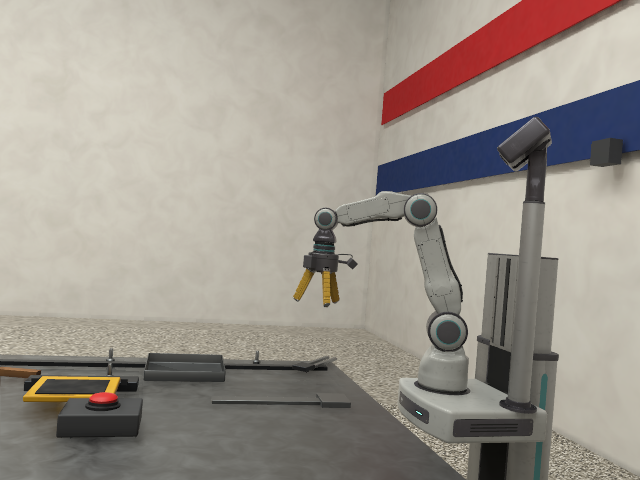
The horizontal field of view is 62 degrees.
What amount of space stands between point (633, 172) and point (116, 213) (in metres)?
6.047

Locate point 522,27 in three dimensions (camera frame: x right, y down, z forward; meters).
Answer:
(1.764, -1.851, 4.660)

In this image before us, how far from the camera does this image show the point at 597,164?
3.537 meters

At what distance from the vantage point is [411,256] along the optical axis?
6661 mm

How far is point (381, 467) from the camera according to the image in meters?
1.012

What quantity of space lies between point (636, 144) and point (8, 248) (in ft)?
22.881

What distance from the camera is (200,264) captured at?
7476 mm

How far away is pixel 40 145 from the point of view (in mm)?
6940

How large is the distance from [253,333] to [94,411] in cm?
600.1

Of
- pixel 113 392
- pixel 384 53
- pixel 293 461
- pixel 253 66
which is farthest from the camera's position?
pixel 384 53

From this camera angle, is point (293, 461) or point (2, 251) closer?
point (293, 461)

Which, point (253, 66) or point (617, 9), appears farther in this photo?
point (253, 66)

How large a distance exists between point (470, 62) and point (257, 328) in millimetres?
4318

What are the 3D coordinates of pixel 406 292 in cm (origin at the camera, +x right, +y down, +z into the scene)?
(108.7, 66.0, 672.1)

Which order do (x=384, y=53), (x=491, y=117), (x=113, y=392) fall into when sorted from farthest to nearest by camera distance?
(x=384, y=53), (x=491, y=117), (x=113, y=392)

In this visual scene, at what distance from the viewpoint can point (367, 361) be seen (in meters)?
5.848

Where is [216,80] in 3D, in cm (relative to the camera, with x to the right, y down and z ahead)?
(-144.8, -223.2, 748.7)

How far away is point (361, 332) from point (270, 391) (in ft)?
21.018

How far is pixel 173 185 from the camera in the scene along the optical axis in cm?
736.6

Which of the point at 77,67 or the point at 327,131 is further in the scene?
the point at 327,131

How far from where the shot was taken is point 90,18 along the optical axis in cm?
706.4

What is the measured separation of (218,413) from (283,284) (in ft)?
21.481

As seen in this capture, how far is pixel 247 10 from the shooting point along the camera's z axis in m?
7.578
